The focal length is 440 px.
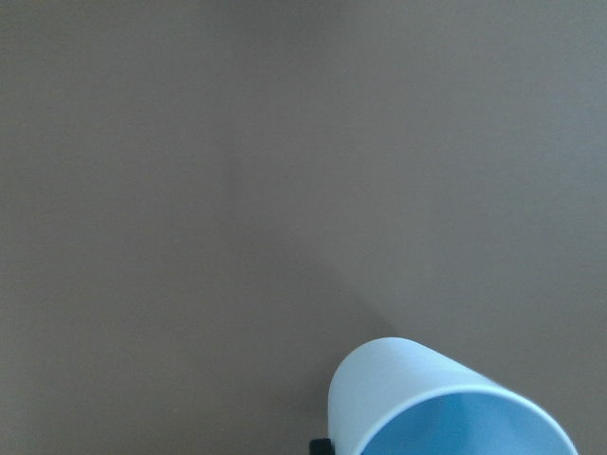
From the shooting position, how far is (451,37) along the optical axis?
21.7 cm

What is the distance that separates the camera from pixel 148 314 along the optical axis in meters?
0.212

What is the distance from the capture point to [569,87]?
221 millimetres

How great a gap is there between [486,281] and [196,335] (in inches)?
5.73

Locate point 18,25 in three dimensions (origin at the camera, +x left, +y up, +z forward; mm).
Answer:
(134, 96, 206)

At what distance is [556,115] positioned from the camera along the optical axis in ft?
0.726

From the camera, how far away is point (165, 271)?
21.2cm

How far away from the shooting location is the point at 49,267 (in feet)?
0.685

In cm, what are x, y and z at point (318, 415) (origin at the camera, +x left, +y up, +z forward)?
(-0.7, -9.2, 21.8)

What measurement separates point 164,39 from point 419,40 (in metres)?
0.123

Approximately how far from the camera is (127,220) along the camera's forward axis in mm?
210

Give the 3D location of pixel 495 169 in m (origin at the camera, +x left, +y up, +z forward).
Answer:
(-0.096, 0.030, 0.220)

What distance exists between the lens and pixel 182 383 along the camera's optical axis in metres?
0.213

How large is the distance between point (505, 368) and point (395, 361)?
0.233 feet

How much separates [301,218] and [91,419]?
5.49 inches

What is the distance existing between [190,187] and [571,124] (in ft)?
0.632

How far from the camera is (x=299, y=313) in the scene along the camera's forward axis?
0.709 feet

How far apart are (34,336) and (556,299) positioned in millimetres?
257
